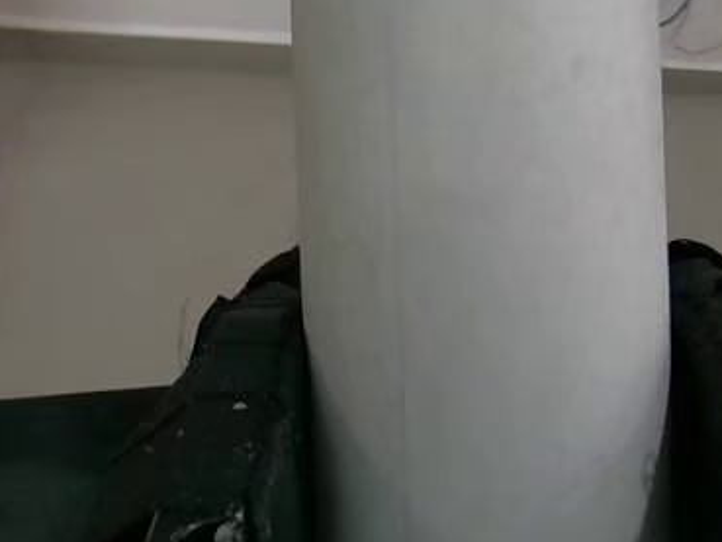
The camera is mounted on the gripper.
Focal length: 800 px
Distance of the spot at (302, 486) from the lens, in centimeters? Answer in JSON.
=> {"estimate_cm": 7.2}
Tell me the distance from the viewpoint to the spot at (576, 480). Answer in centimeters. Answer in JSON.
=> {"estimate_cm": 6.7}
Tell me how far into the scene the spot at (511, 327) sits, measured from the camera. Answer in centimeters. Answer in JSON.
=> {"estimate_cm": 6.5}
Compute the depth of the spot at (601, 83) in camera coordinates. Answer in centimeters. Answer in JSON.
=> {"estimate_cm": 6.5}
